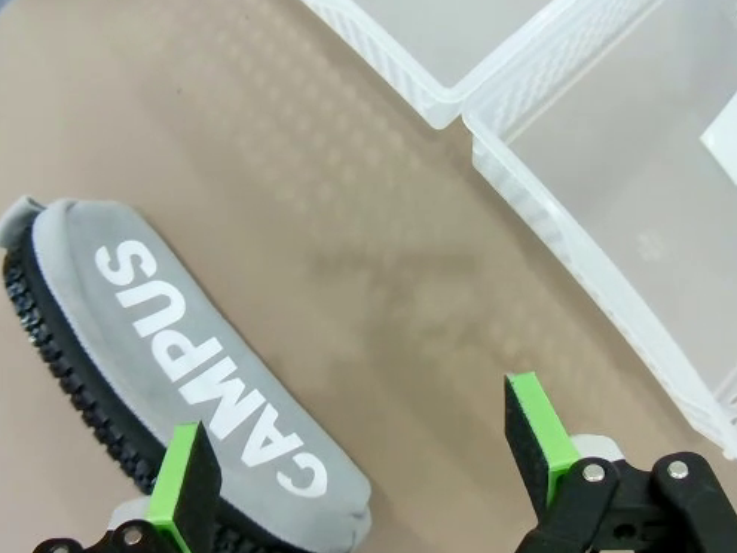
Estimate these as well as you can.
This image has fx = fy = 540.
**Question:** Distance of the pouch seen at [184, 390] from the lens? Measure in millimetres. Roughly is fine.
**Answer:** About 220 millimeters.

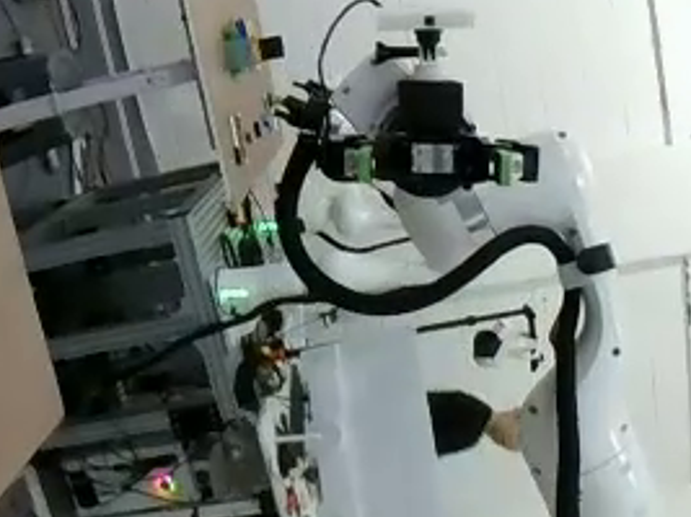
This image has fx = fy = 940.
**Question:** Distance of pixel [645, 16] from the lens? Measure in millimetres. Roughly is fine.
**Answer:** About 3713 millimeters.

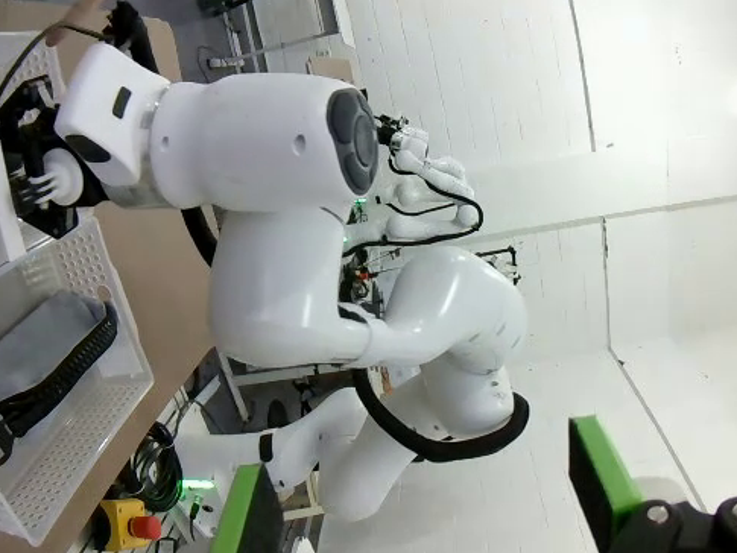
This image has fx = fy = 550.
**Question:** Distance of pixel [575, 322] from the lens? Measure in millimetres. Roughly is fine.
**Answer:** About 3694 millimeters.

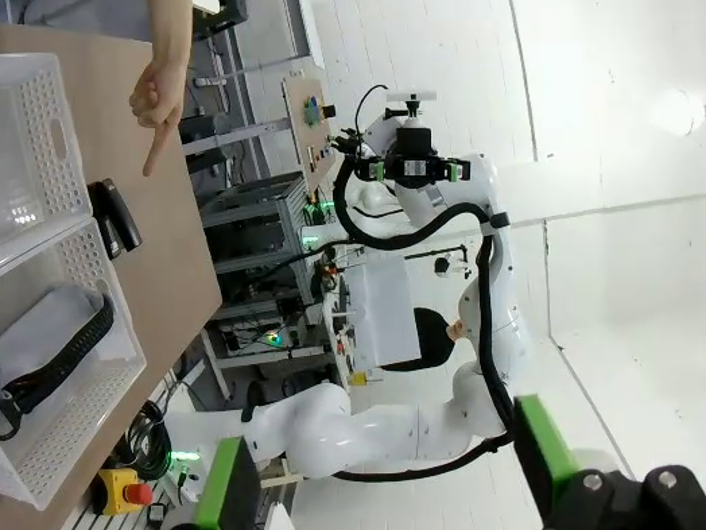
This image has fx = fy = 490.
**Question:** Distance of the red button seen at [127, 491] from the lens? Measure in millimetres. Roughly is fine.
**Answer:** About 690 millimeters.

